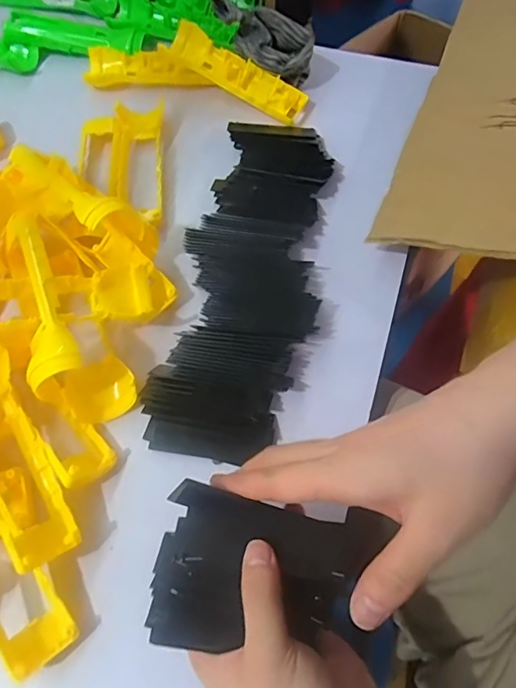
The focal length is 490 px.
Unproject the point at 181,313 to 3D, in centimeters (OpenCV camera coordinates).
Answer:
(-6.7, -2.7, 42.8)

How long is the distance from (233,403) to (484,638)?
0.256m

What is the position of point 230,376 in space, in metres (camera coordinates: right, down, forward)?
(-0.021, 0.025, 0.373)

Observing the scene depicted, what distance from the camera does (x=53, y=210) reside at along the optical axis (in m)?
0.406

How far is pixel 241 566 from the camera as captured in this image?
10.21 inches

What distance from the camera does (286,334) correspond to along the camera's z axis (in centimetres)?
38.4

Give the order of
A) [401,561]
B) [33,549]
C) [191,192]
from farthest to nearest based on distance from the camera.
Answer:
[191,192] > [33,549] > [401,561]

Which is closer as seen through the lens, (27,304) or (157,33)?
(27,304)

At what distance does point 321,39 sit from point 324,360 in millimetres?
1722

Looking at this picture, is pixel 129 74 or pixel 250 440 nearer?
pixel 250 440

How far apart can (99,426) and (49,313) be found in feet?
0.309

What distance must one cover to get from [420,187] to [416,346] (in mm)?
521

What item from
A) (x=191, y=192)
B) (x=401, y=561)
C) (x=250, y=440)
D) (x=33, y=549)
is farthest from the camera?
(x=191, y=192)

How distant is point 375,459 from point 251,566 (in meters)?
0.090

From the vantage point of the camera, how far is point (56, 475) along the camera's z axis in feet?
1.104

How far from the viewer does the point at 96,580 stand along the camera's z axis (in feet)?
1.110

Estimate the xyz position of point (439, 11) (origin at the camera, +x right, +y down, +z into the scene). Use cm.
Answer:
(66.9, -122.7, 179.2)

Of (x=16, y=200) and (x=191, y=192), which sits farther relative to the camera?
(x=191, y=192)

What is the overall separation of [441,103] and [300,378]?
0.962ft

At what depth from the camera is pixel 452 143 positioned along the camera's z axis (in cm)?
42.7

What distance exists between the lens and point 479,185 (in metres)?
0.403

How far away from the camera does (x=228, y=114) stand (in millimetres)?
520

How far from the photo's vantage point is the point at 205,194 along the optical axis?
1.545ft
